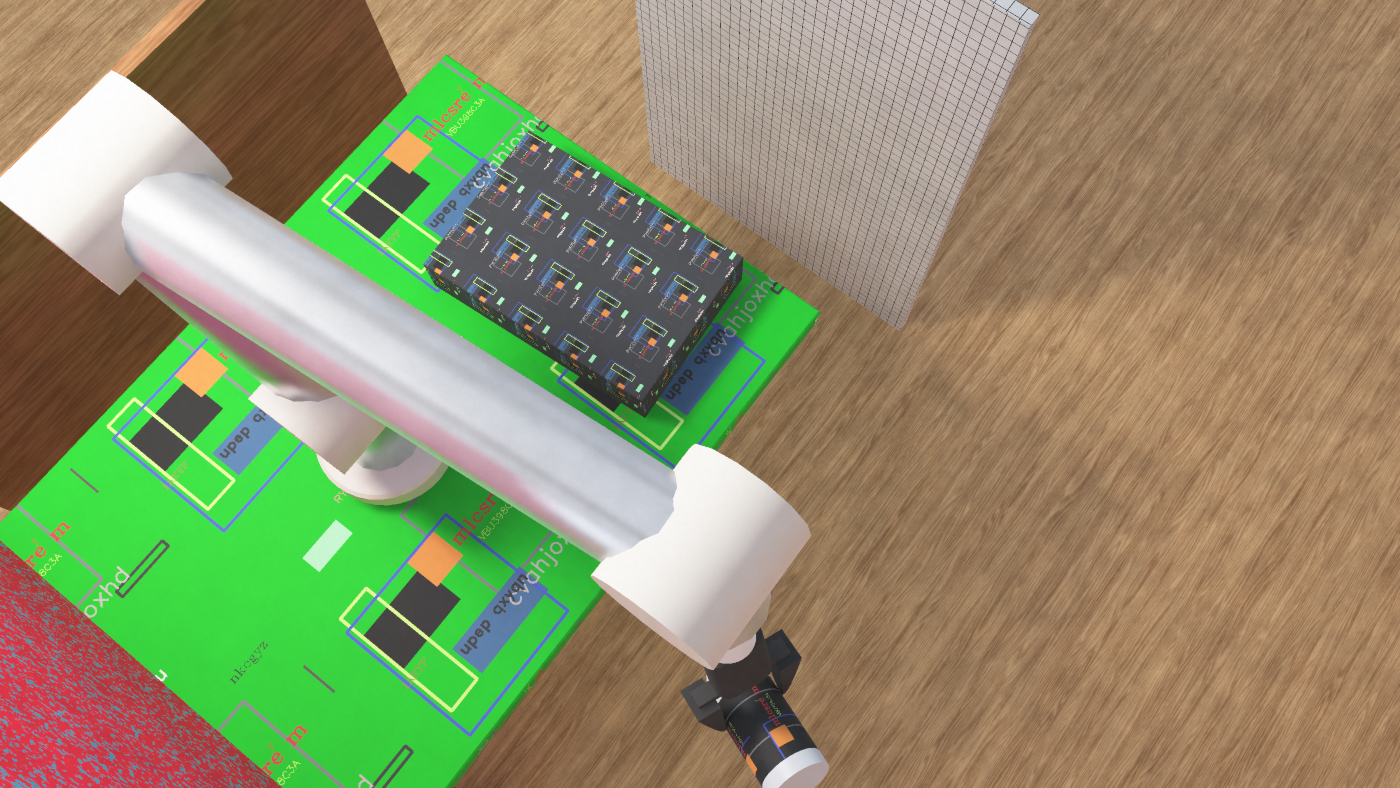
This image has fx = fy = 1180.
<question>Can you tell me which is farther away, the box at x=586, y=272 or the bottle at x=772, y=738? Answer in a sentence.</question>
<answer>The more distant is the box.</answer>
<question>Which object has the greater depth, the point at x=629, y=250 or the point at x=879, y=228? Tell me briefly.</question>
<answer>Probably the point at x=879, y=228.</answer>
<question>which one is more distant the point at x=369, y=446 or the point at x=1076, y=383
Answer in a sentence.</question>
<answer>The point at x=1076, y=383, it's more distant.</answer>
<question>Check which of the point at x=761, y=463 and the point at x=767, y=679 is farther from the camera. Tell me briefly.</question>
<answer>The point at x=761, y=463, I'd say.</answer>
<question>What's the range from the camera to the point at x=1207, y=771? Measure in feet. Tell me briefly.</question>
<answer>6.2 ft.</answer>
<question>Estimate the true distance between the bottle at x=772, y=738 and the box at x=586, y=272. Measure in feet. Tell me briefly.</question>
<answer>About 1.7 ft, straight-line.</answer>
